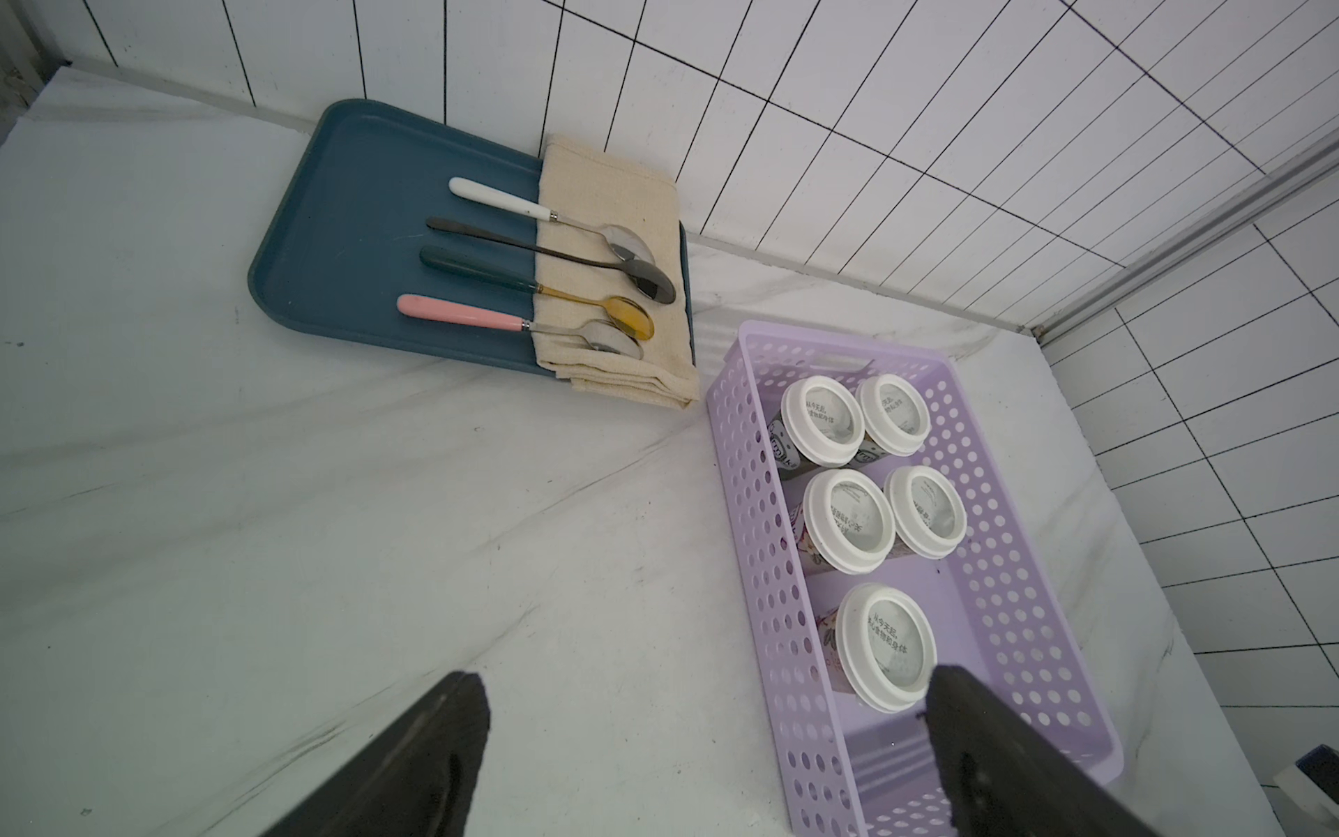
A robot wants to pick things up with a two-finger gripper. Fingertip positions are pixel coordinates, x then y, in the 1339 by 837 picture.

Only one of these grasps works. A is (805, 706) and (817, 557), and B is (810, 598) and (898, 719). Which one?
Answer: B

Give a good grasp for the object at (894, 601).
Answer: [[842, 575], [882, 730]]

